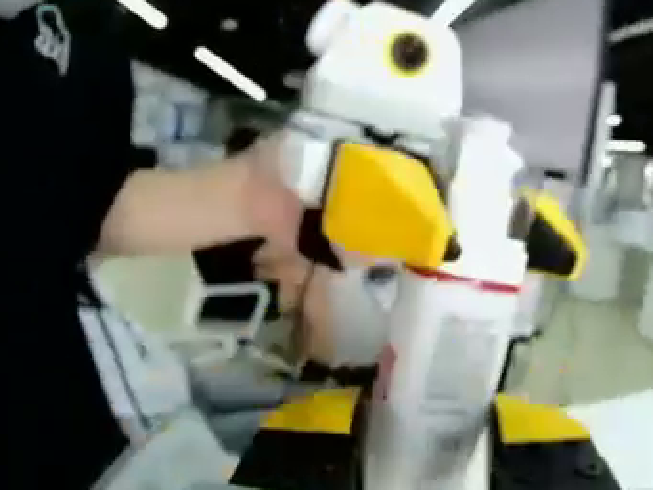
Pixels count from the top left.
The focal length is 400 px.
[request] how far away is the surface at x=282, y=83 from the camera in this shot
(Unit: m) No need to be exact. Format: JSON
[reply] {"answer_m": 5.10}
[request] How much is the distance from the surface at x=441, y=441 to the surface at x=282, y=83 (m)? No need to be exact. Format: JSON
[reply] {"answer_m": 5.49}
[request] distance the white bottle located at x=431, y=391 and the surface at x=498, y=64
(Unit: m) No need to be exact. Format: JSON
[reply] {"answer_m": 0.82}
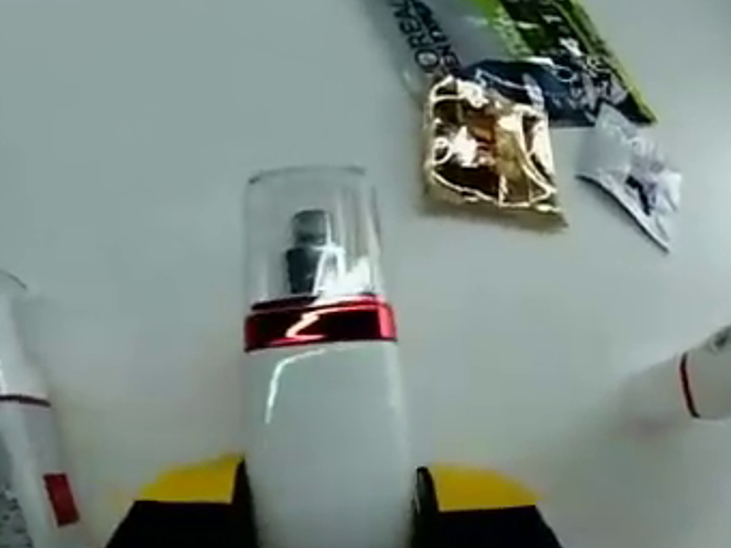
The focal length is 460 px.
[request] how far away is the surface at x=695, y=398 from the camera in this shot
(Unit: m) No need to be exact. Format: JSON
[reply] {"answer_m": 0.12}
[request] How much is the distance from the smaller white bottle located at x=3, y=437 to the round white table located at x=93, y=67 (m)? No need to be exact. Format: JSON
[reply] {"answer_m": 0.16}
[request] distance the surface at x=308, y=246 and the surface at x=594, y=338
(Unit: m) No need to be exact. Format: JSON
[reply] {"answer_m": 0.12}
